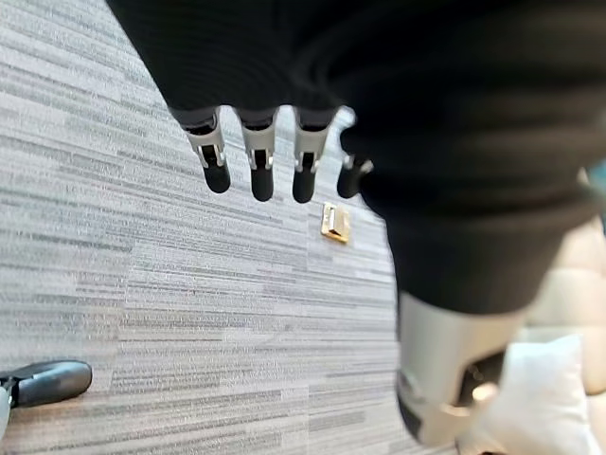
[request] please estimate depth for the surface at (146, 85)
Options: 1337 millimetres | 932 millimetres | 650 millimetres | 454 millimetres
[reply] 650 millimetres
[request] How much is the distance from the surface at (336, 253) to the surface at (526, 363)?
Options: 1569 millimetres | 771 millimetres
[reply] 771 millimetres
[request] What's the range from the camera to the surface at (7, 228)?
Options: 166 millimetres | 97 millimetres | 285 millimetres | 488 millimetres
[reply] 488 millimetres
[request] How far does the surface at (336, 253) lie from the point of view of this shot?
Options: 1720 millimetres | 3314 millimetres | 893 millimetres | 464 millimetres
[reply] 893 millimetres
[request] how far away is the surface at (526, 363) from the camera in this shot
Options: 674 millimetres | 297 millimetres | 1014 millimetres | 447 millimetres
[reply] 1014 millimetres
[request] Camera distance of the surface at (561, 341)?
Options: 974 millimetres | 473 millimetres
[reply] 974 millimetres
[request] How far is the surface at (520, 407) from me, looking through this camera?
Options: 1013 millimetres | 1704 millimetres
[reply] 1013 millimetres
[request] If I'm looking through this camera, how far away is the surface at (366, 250)?
Options: 689 millimetres | 970 millimetres | 1365 millimetres | 1922 millimetres
[reply] 970 millimetres
